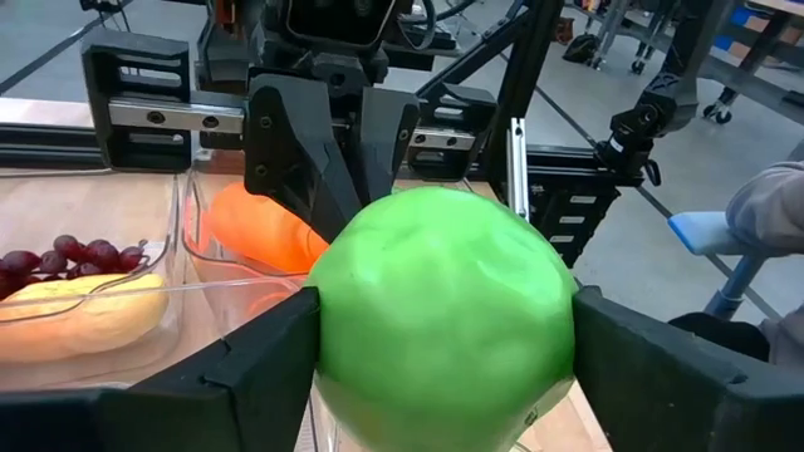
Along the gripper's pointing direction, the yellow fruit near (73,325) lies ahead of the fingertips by 14 cm.
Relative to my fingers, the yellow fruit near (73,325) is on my left.
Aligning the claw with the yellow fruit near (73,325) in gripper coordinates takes 24 cm to the left and 10 cm down.
